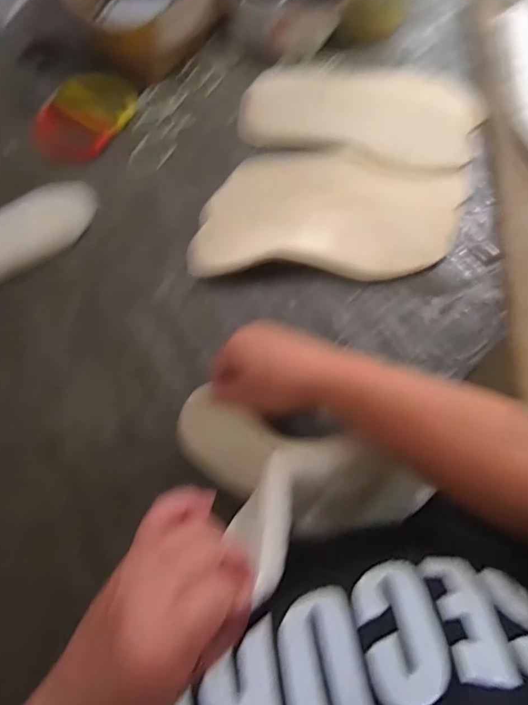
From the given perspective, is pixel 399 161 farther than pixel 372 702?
Yes

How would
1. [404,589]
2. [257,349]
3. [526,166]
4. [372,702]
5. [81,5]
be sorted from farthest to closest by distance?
[81,5], [526,166], [257,349], [404,589], [372,702]

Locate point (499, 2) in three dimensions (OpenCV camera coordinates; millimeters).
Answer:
(310, -463, 471)

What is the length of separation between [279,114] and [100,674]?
50.9cm

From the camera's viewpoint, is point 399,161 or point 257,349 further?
point 399,161

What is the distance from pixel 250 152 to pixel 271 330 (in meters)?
0.253

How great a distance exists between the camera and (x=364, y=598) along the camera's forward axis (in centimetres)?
26.7

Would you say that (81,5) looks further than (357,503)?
Yes

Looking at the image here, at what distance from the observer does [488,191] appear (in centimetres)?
44.7

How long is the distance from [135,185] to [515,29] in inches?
20.23

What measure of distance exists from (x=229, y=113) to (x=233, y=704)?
0.536 m

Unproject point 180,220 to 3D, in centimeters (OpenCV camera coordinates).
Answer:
(-9.2, -15.2, 50.2)

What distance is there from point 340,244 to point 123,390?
0.260 m

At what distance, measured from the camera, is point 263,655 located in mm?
267

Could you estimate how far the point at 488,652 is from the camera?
8.84 inches

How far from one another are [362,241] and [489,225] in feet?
0.463

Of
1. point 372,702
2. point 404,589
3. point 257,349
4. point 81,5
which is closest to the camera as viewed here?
point 372,702

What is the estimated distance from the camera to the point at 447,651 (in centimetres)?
22.7

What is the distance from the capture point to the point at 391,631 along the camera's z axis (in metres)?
0.248

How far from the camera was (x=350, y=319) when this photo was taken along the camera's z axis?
1.486 feet

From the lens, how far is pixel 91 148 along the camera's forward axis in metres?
0.528

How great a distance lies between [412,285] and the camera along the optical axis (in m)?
0.449

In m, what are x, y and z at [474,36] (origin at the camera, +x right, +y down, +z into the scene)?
(0.273, -0.413, 0.479)
